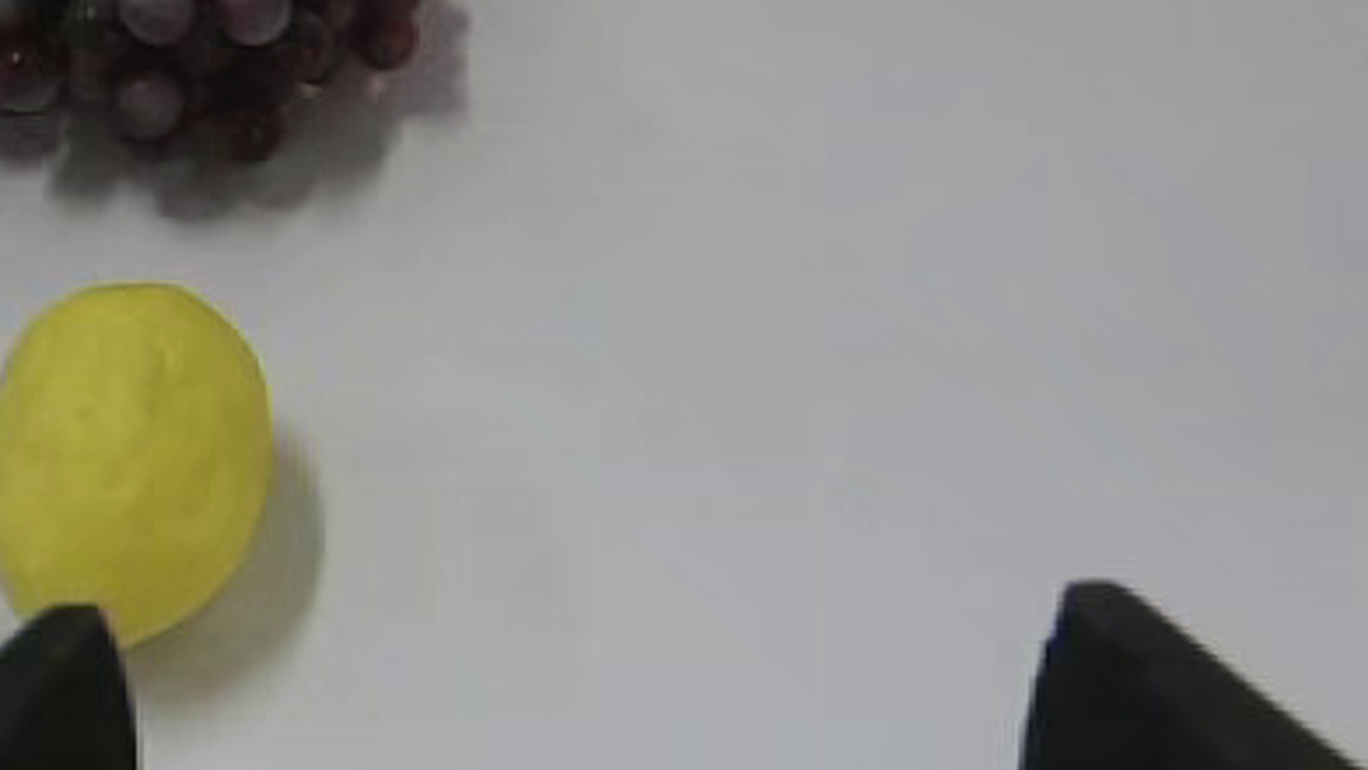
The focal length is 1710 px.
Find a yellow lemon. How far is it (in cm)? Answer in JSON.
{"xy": [127, 453], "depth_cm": 33.2}
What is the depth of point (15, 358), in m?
0.354
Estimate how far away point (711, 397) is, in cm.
41.7
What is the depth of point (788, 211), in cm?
45.7
